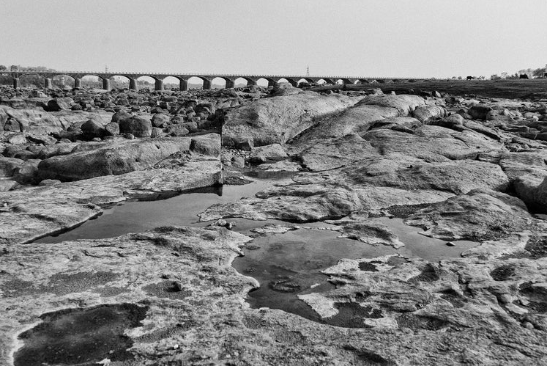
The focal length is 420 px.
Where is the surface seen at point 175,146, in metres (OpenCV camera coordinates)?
(-2.81, -1.04, 11.80)

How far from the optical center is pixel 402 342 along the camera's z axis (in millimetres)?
3782

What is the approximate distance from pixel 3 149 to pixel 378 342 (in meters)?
13.4

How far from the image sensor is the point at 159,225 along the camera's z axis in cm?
720

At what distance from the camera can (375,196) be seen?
28.7 feet

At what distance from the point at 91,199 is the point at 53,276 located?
11.3 ft

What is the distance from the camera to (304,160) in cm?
1214

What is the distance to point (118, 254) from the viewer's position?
5.55m

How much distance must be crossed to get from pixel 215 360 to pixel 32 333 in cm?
183

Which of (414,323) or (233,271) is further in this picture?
(233,271)

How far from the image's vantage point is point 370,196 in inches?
343

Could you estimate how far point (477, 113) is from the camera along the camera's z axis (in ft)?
72.7

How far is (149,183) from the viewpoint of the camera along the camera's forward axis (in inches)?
369

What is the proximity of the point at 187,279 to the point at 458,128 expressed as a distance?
12103 mm

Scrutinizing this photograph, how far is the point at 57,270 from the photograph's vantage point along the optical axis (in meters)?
4.98

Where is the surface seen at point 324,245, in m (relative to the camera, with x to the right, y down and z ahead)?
(0.78, 0.97, 6.56)

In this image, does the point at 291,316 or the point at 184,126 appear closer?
the point at 291,316

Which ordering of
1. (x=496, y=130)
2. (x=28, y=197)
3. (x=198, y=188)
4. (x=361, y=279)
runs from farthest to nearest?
(x=496, y=130)
(x=198, y=188)
(x=28, y=197)
(x=361, y=279)

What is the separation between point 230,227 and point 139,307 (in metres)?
2.86

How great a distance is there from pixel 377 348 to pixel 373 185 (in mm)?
6032

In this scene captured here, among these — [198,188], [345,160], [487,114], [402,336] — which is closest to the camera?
[402,336]

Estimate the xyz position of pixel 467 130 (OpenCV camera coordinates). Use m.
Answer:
(6.36, -1.71, 14.20)

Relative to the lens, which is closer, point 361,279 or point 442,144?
point 361,279
